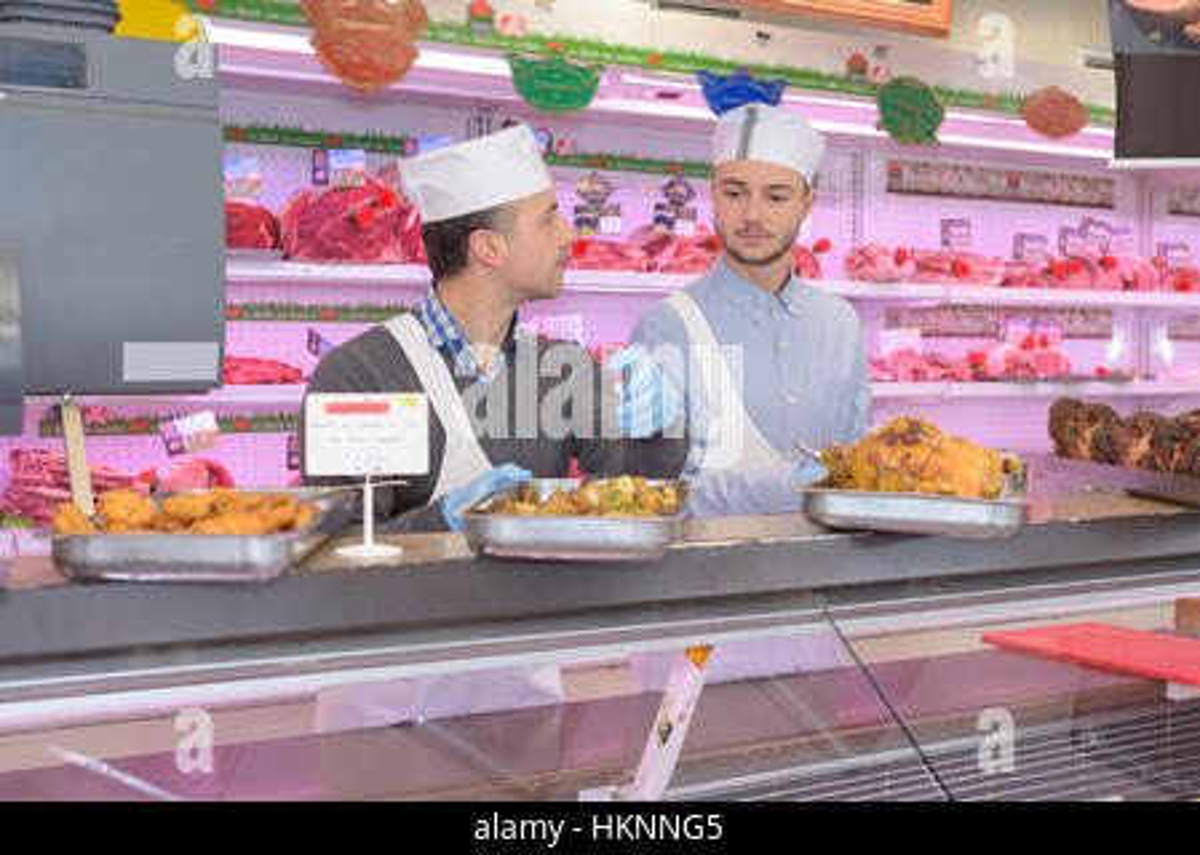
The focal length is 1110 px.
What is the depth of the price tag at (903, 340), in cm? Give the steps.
Edges: (878, 341), (922, 340)
Actual span ≈ 22.8 cm
Span in pixels = √((922 − 878)² + (341 − 340)²) = 44 px
Depth = focal length × actual span ÷ span in pixels = 1110 × 22.8 ÷ 44 = 575.2 cm
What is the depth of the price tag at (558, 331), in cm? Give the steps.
Edges: (538, 329), (583, 329)
Actual span ≈ 21.1 cm
Span in pixels = 583 − 538 = 45 px
Depth = focal length × actual span ÷ span in pixels = 1110 × 21.1 ÷ 45 = 520.5 cm
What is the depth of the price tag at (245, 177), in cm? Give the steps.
Edges: (243, 158), (243, 197)
Actual span ≈ 15.8 cm
Span in pixels = 197 − 158 = 39 px
Depth = focal length × actual span ÷ span in pixels = 1110 × 15.8 ÷ 39 = 449.7 cm
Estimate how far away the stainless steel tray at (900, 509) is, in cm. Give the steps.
Edges: (802, 506), (1024, 516)
Actual span ≈ 35.9 cm
Span in pixels = √((1024 − 802)² + (516 − 506)²) = 222 px
Depth = focal length × actual span ÷ span in pixels = 1110 × 35.9 ÷ 222 = 179.5 cm
